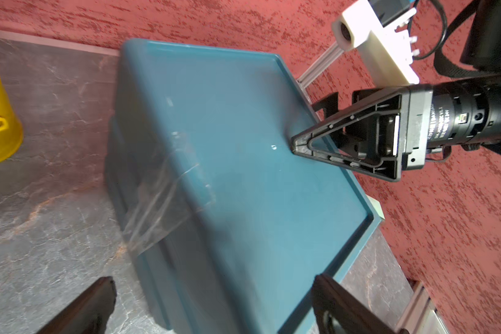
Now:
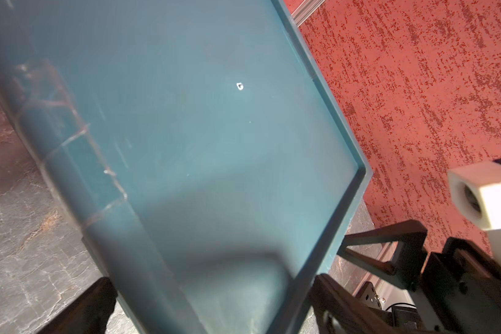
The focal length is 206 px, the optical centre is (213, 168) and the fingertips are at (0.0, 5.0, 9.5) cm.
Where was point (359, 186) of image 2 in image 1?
[368, 228]
